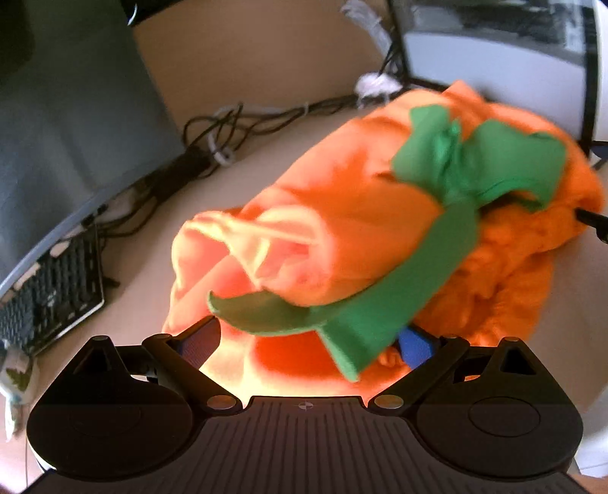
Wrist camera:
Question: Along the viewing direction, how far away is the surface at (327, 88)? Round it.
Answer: 44 centimetres.

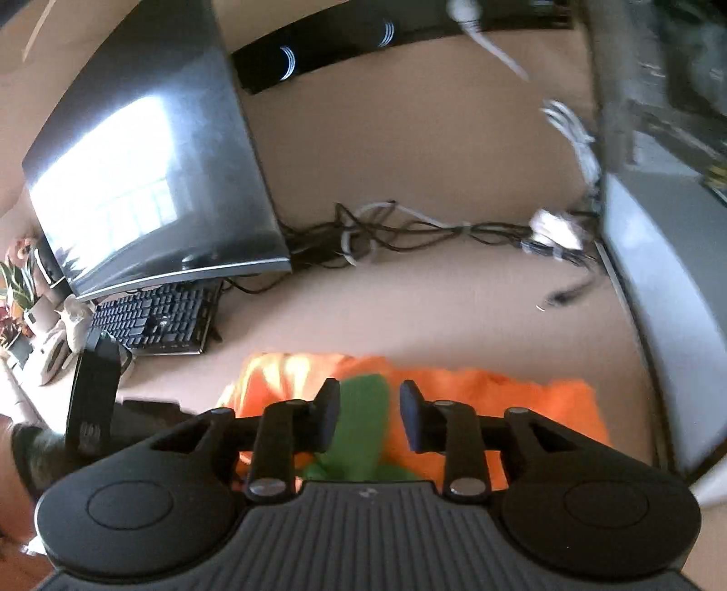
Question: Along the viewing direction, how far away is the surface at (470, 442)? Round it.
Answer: 7 centimetres.

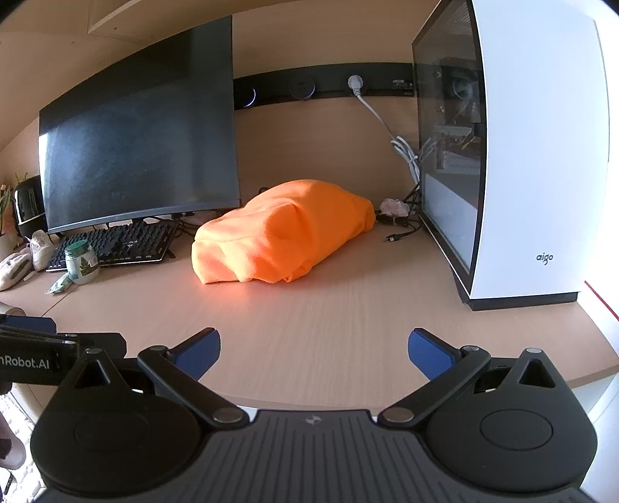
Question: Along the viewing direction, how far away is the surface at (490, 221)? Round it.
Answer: 26 centimetres.

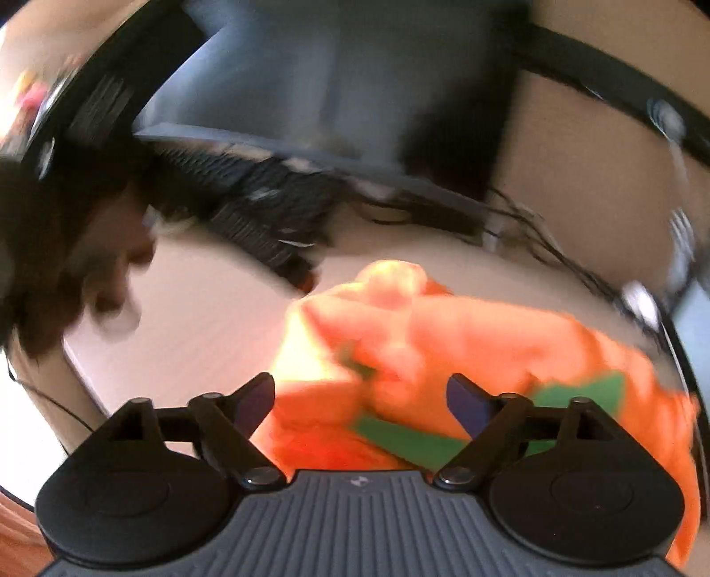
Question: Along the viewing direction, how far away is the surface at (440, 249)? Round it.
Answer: 44 centimetres.

